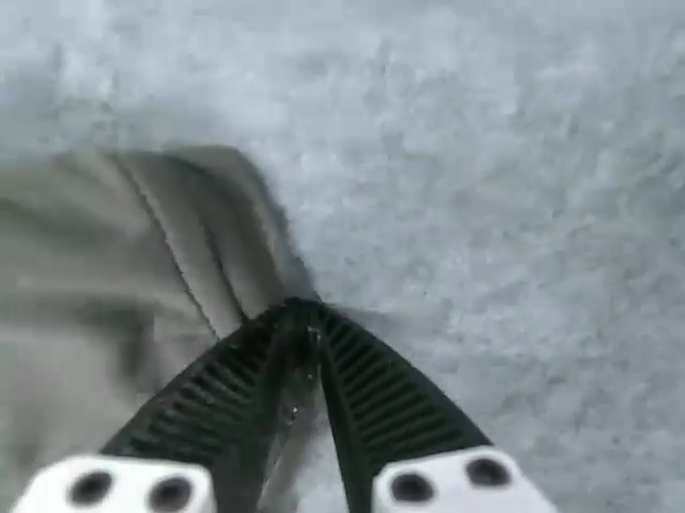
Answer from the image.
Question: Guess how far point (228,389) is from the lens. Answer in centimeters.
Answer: It's 9.5 centimeters away.

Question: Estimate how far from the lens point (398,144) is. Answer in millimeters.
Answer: Around 98 millimeters.

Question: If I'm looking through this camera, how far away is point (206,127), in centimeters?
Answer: 9.9 centimeters or so.

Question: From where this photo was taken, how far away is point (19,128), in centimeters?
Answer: It's roughly 10.1 centimeters from the lens.

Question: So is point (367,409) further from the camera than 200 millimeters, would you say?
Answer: No.

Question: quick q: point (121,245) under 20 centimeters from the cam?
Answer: Yes.

